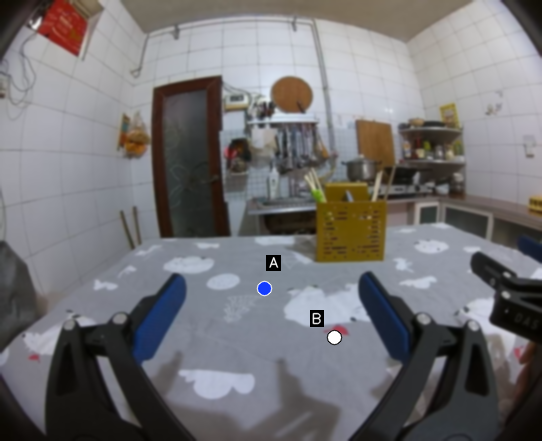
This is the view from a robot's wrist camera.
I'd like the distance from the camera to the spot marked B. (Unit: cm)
20.7
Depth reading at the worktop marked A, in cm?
33.8
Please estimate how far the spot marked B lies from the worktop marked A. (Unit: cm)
15.7
